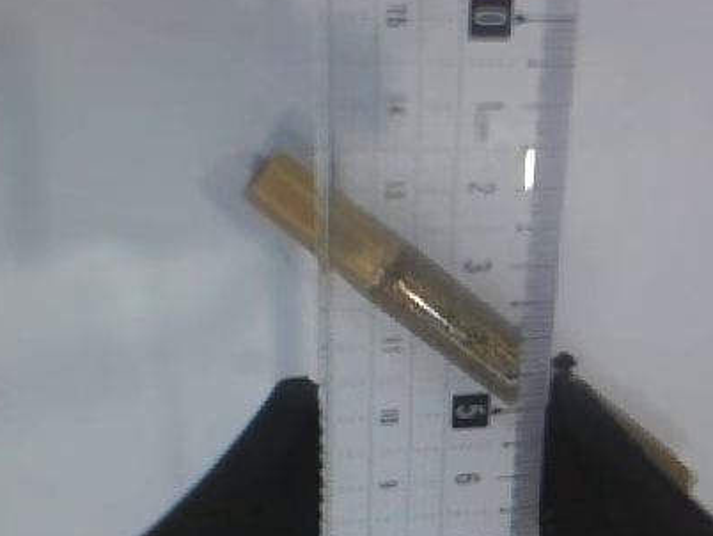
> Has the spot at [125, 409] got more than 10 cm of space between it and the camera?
Yes.
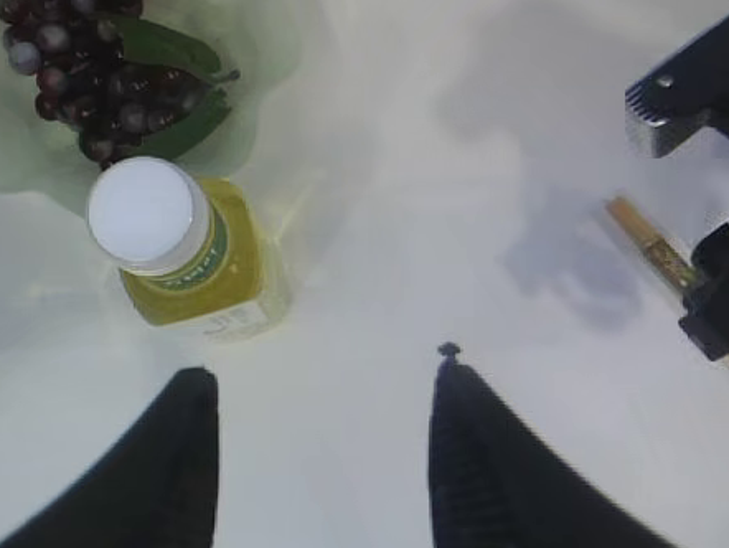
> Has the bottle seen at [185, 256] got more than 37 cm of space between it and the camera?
No.
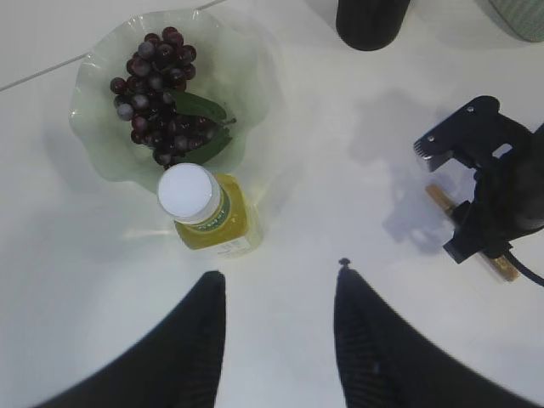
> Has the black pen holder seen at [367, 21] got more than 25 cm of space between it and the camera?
Yes.
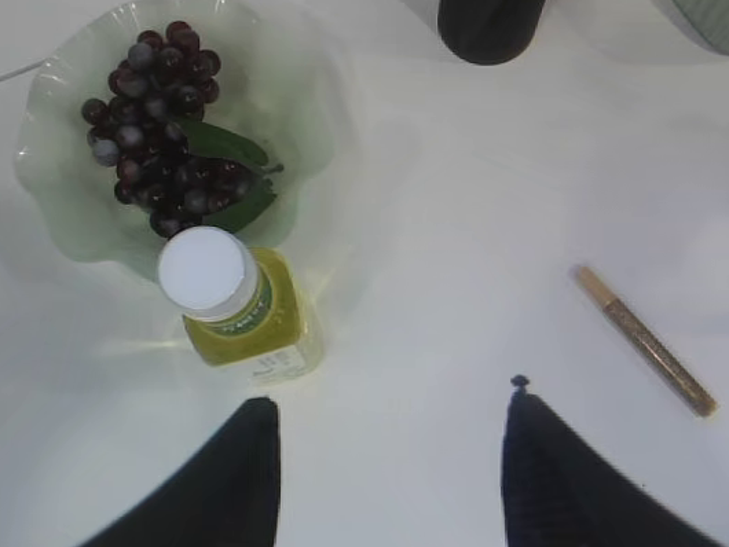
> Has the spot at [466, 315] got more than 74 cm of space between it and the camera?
No.
